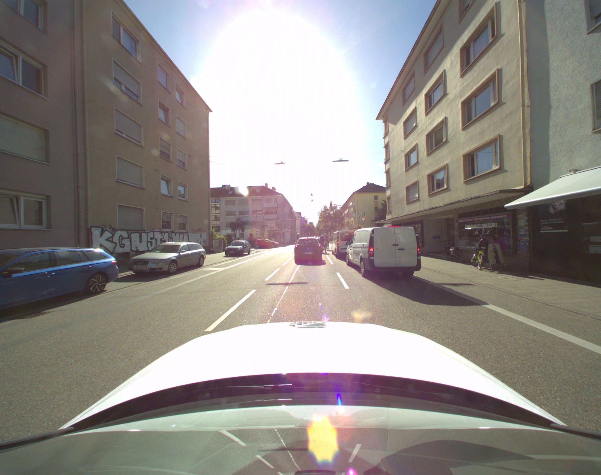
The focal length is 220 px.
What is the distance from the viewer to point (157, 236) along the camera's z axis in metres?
16.1

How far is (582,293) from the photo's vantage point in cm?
545

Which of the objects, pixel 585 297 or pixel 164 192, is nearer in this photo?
pixel 585 297

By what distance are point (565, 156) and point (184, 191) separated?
22.9 metres

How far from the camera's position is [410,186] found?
18772mm

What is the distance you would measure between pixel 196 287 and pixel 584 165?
1230cm

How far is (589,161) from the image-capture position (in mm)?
6424

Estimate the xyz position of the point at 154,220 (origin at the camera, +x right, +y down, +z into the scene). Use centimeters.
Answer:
(-1063, -109, 1593)

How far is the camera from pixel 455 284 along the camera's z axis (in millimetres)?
6961

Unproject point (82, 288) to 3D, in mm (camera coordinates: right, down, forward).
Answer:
(-6565, 1535, 6641)

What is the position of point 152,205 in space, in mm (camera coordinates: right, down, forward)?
(-10630, -2097, 15737)

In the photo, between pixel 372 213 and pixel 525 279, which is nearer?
pixel 525 279

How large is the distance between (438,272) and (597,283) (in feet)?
13.2

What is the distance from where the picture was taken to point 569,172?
6.95m

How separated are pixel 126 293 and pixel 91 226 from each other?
7175 millimetres

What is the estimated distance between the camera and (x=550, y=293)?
223 inches

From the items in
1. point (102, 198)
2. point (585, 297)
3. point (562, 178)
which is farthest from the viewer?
point (102, 198)

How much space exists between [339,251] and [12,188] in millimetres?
15323

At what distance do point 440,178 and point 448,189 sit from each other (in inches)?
78.7

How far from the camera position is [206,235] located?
2349 centimetres

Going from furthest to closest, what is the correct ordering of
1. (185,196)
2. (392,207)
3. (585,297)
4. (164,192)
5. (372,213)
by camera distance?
(372,213), (392,207), (185,196), (164,192), (585,297)

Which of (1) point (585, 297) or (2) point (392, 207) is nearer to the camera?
(1) point (585, 297)

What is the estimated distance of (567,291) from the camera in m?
5.71
